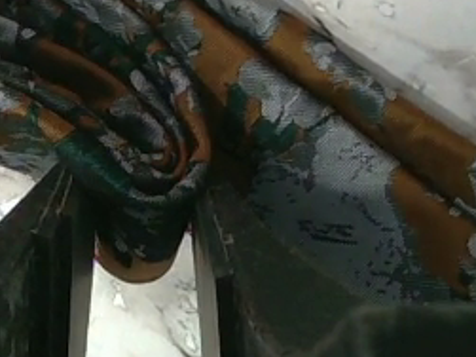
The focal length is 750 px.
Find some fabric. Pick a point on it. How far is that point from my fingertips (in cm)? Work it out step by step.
Where the fingertips would meet: at (139, 181), depth ≈ 14.9 cm
Fabric: at (14, 16), depth ≈ 15.3 cm
Forward = object depth − fingertip depth = 15.3 − 14.9 = 0.4 cm
Right of the fingertips ≈ -2.6 cm
Down from the fingertips ≈ -3.3 cm
Distance = √(forward² + right² + down²) = √(0.4² + (-2.6)² + (-3.3)²) = 4.2 cm
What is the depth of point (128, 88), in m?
0.143
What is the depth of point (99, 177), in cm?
12.8
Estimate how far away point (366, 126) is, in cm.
12.5
